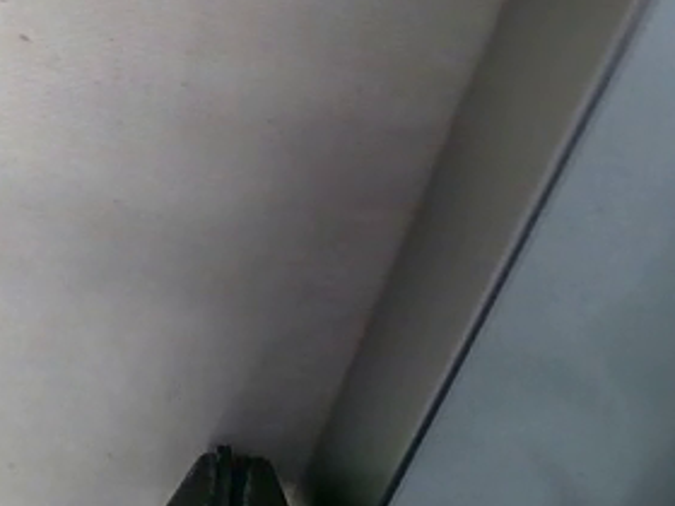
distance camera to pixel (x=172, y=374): 13.5 cm.
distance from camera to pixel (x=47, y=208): 11.8 cm.
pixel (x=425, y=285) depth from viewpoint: 12.0 cm.
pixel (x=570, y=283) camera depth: 13.4 cm.
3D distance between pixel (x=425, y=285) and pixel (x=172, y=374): 4.0 cm.
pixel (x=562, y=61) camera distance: 10.2 cm.
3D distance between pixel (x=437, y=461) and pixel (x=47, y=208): 7.1 cm.
